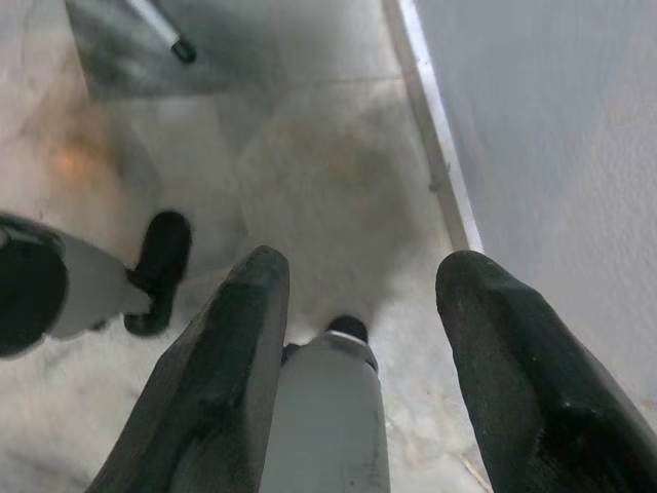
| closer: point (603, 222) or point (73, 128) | point (603, 222) |
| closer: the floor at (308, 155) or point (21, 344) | point (21, 344) |
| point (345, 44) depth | 604 millimeters |
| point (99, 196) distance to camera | 632 millimeters |
